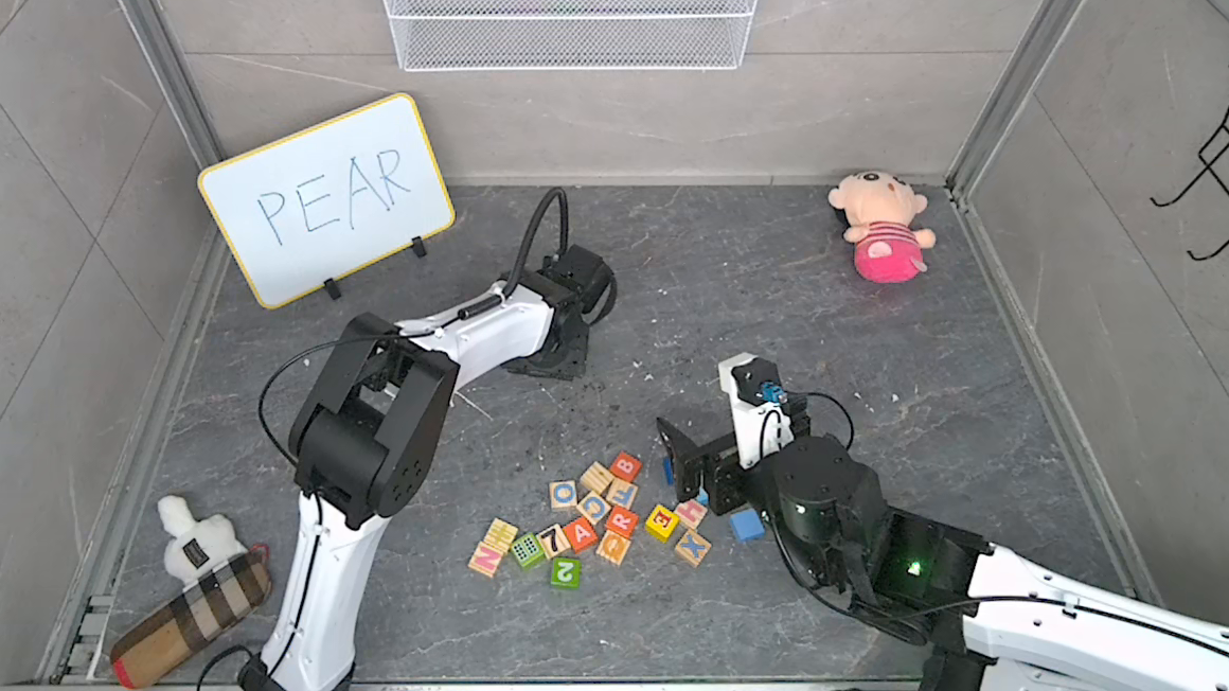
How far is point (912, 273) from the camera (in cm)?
107.2
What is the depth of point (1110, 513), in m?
0.95
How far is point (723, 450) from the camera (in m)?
0.67
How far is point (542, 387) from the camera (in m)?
1.01
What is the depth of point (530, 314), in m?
0.70
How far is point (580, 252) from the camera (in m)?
0.84
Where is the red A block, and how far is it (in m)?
(582, 534), 0.865 m
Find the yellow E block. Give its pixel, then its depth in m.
(662, 524), 0.873 m
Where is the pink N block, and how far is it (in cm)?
(485, 557), 85.4 cm
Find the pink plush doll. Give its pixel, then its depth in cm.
(880, 210), 111.3 cm
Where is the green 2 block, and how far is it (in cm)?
(566, 573), 83.9 cm
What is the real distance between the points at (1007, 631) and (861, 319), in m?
0.59
